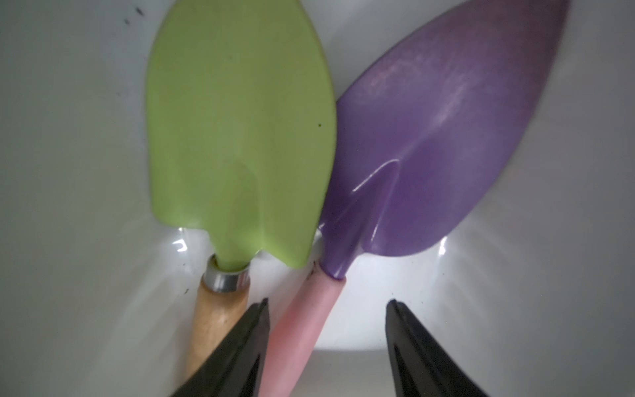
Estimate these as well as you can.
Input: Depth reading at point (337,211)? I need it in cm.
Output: approx. 9.5 centimeters
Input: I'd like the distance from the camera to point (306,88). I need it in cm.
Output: approx. 7.0 centimeters
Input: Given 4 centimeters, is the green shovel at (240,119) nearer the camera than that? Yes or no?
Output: no
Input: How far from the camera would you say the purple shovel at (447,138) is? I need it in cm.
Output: approx. 8.0 centimeters
